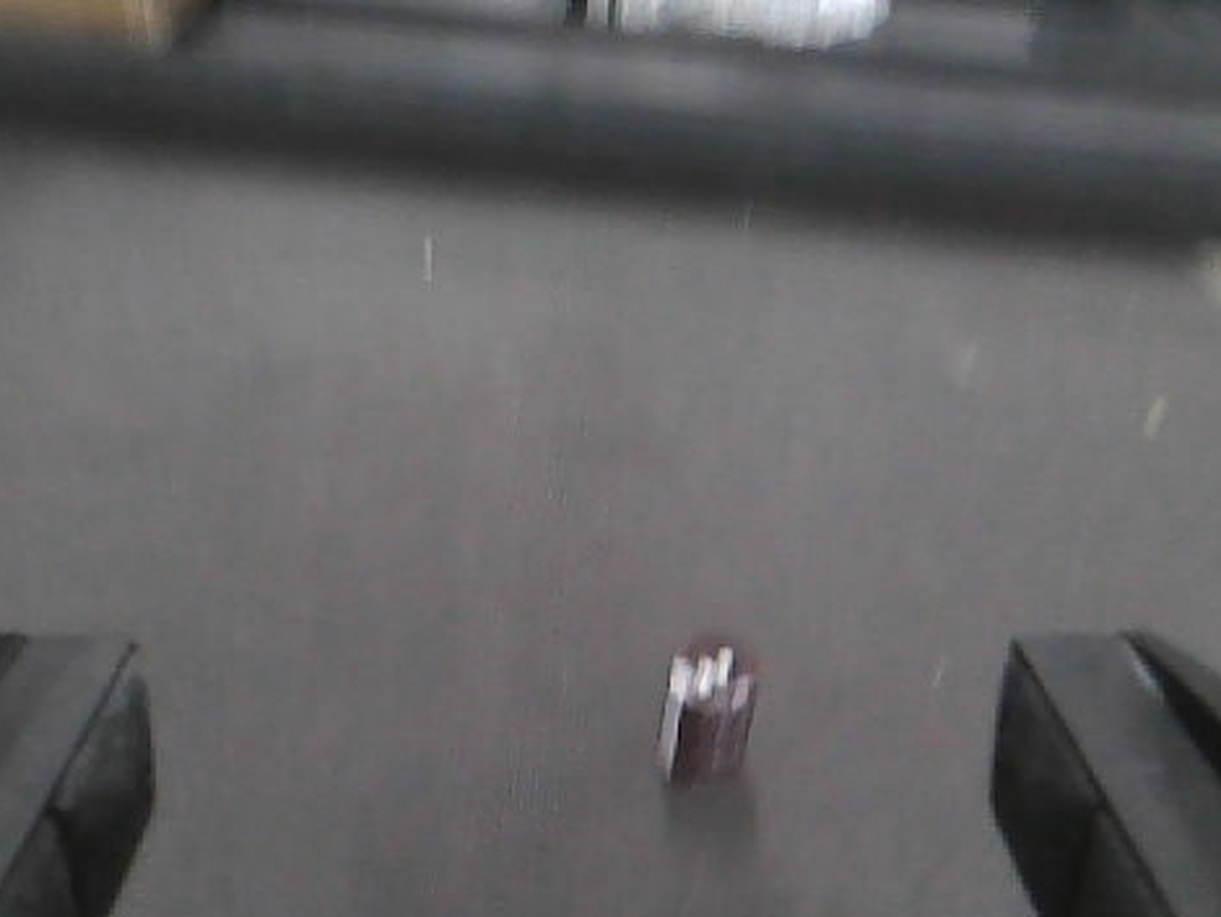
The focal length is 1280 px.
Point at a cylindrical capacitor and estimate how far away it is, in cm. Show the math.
Position in the image: (713, 668)
Endpoints: (666, 705), (748, 719)
Size in the image = sqrt((748 - 666)^2 + (719 - 705)^2) = 83 px
Actual size: about 3.0 cm
Depth = focal length * actual size / size in the image = 1280 * 3.0 / 83 = 46.3 cm
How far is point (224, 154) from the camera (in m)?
0.848
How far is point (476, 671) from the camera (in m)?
0.488
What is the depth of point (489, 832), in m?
0.429
